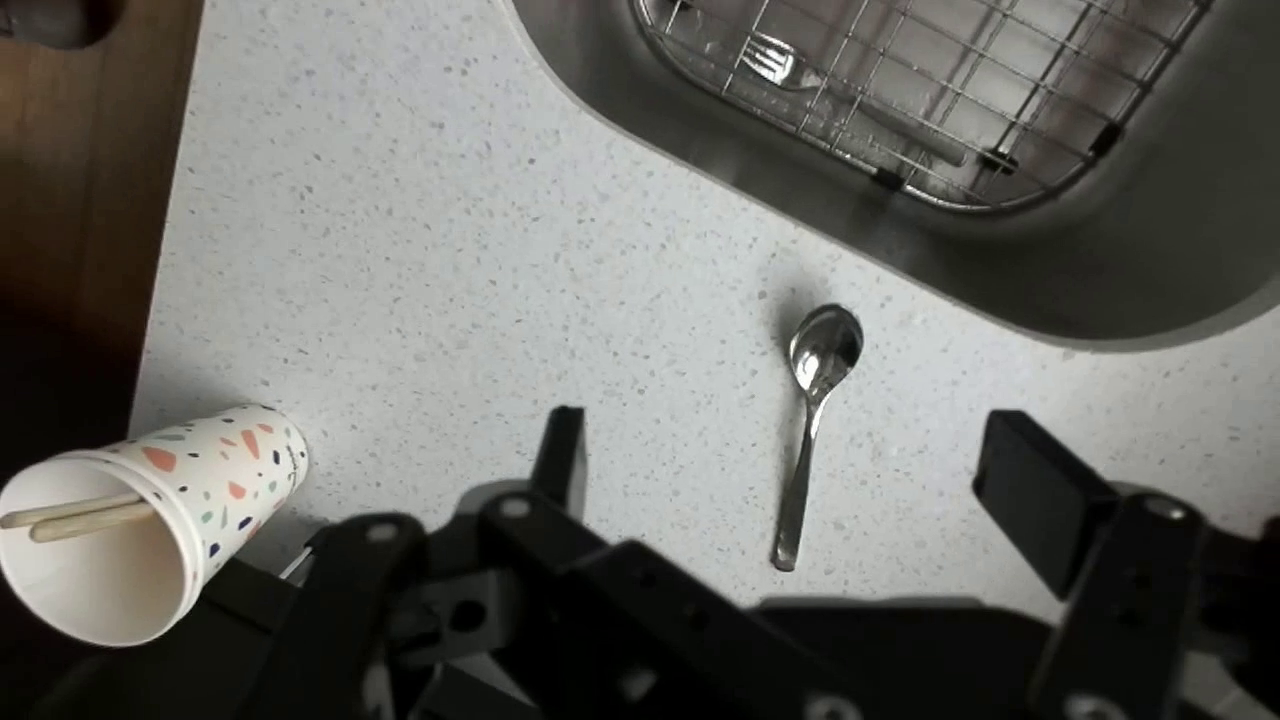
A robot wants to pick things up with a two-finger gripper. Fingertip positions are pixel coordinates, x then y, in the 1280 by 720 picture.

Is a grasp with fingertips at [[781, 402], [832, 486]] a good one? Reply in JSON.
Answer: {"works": false, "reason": "slips"}

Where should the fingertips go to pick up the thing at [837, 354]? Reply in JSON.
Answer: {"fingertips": [[779, 434], [838, 439]]}

